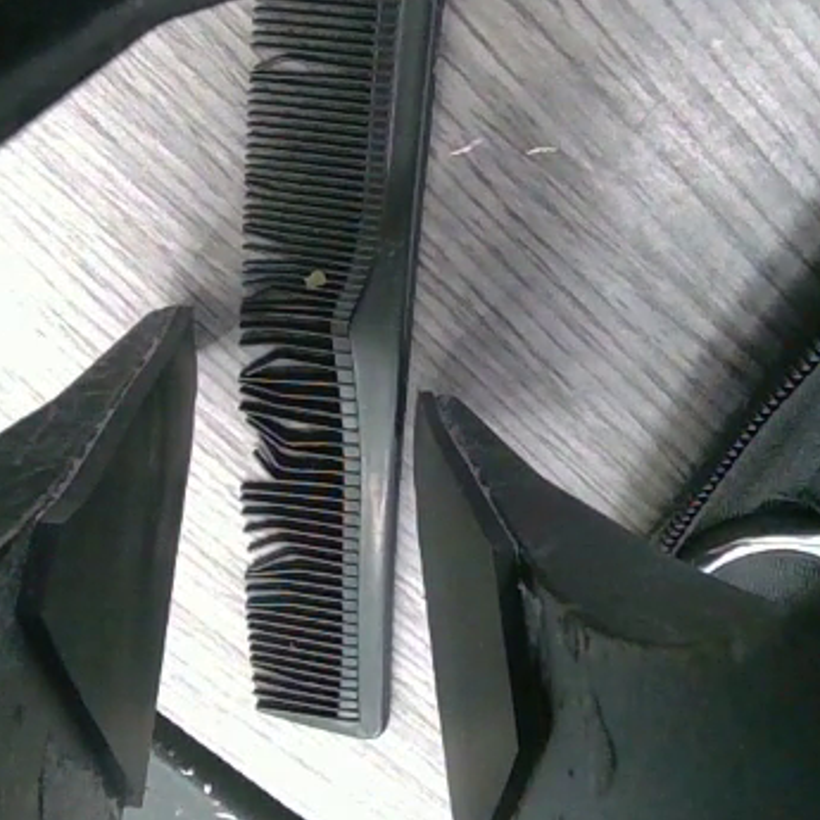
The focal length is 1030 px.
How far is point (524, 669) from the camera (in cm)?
7.1
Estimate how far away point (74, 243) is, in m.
0.149
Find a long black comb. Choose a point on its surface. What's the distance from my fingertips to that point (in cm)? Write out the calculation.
Where the fingertips would meet: pixel (293, 412), depth ≈ 14.9 cm
Long black comb: pixel (348, 24), depth ≈ 12.7 cm
Forward = object depth - fingertip depth = 12.7 - 14.9 = -2.2 cm
Right of the fingertips ≈ 0.7 cm
Down from the fingertips ≈ -5.0 cm
Distance = sqrt(forward^2 + right^2 + down^2) = sqrt((-2.2)^2 + 0.7^2 + (-5.0)^2) = 5.5 cm
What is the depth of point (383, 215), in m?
0.137
